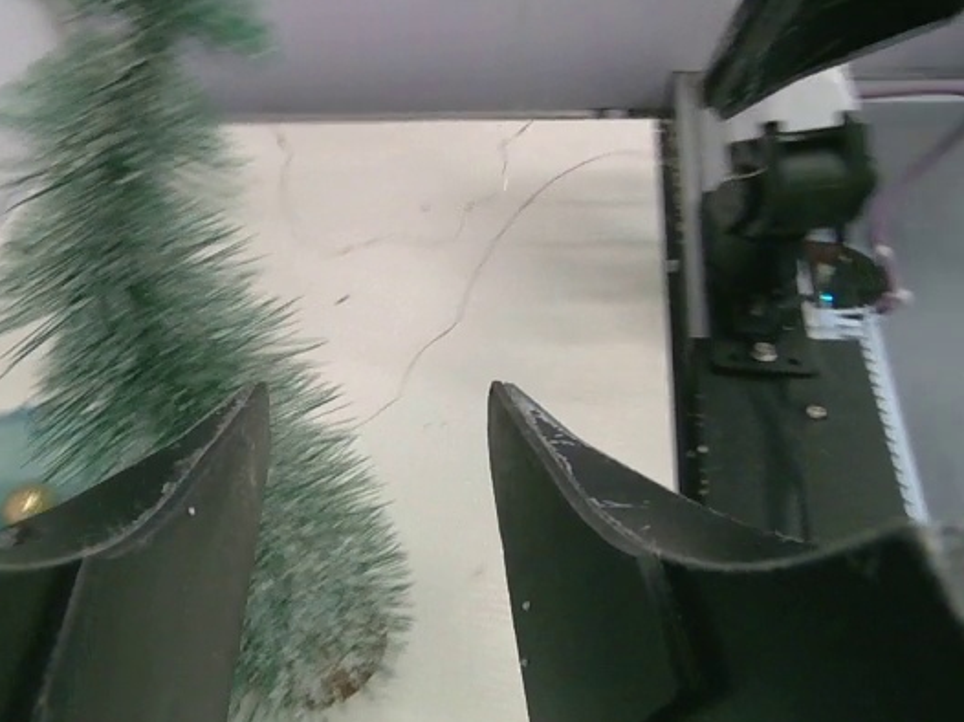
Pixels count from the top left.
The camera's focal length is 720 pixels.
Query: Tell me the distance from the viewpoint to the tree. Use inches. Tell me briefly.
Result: Approximately 9.3 inches.
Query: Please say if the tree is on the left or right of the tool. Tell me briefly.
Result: The tree? left.
